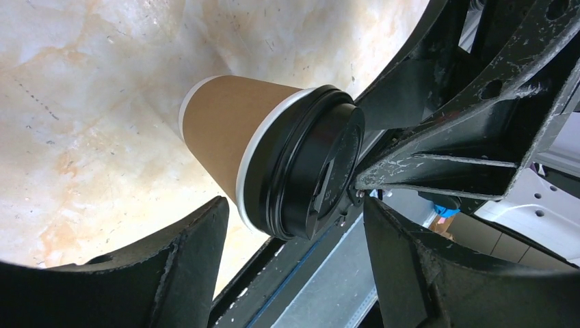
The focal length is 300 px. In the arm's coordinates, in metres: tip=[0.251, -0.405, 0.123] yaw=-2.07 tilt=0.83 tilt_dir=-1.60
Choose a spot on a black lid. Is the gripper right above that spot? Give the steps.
Black lid: at (303, 162)
Spot straight below the gripper: (294, 202)
Offset right in the picture ≈ 0.000 m
Offset up in the picture ≈ 0.025 m
Picture right, in the arm's axes = (cos(yaw), sin(yaw)) = (cos(-2.07), sin(-2.07)) = (-0.479, -0.878)
Picture up, in the arm's axes = (-sin(yaw), cos(yaw)) = (0.878, -0.479)
Move = offset right × picture right + offset up × picture up = 0.000 × (-0.479, -0.878) + 0.025 × (0.878, -0.479) = (0.022, -0.012) m
Goal = tip + move = (0.251, -0.405) + (0.022, -0.012) = (0.273, -0.417) m
Length of the move = √(0.022² + (-0.012)²) = 0.025 m
Lined up (within 0.02 m)? 0.025 ≥ 0.02, so no
